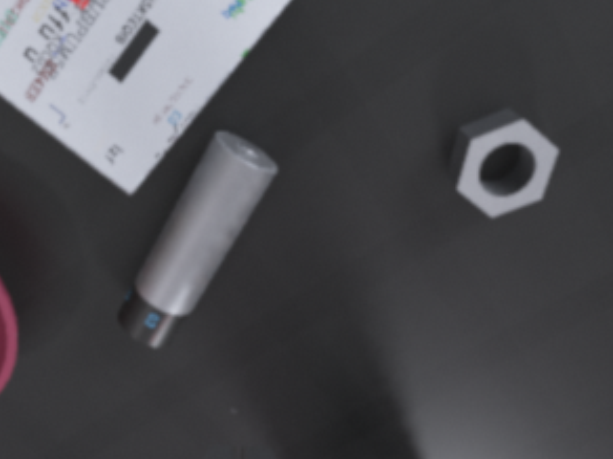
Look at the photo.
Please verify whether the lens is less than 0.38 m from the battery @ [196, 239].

yes

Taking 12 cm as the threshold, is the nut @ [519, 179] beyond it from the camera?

yes

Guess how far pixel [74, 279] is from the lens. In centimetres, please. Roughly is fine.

24 cm

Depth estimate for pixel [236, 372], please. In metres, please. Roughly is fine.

0.26 m

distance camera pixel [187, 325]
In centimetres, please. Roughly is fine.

25 cm

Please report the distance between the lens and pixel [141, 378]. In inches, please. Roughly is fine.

10 in

